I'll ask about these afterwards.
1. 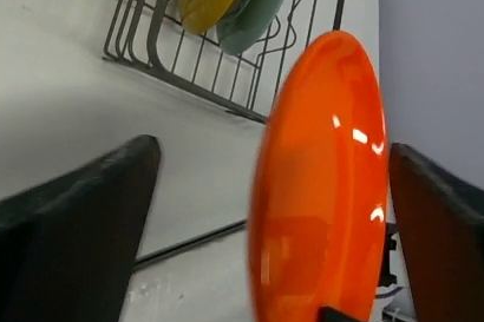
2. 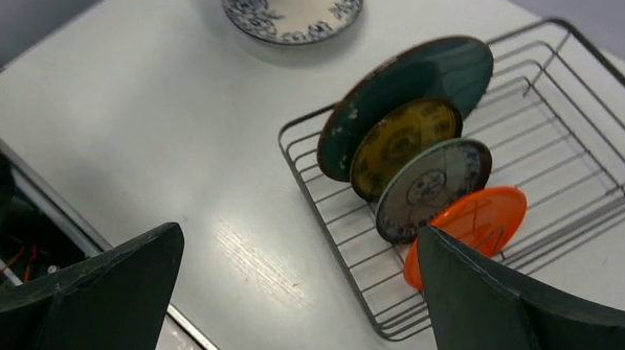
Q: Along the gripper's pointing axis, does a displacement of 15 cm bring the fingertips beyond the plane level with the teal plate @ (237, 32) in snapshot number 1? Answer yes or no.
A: No.
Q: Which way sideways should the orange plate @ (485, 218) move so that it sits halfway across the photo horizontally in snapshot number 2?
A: Left.
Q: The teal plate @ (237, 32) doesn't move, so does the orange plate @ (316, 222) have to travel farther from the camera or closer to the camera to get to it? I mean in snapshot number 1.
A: Farther.
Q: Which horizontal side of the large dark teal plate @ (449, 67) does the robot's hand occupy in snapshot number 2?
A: Left.
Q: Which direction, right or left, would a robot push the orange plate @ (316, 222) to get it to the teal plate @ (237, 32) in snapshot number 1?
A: Left.
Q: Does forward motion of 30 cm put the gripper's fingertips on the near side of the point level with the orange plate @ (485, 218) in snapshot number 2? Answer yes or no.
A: No.
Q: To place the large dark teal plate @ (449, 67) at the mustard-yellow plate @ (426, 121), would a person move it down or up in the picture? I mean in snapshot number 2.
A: Down.
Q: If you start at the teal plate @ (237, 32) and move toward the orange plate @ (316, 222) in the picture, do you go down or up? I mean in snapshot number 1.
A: Down.
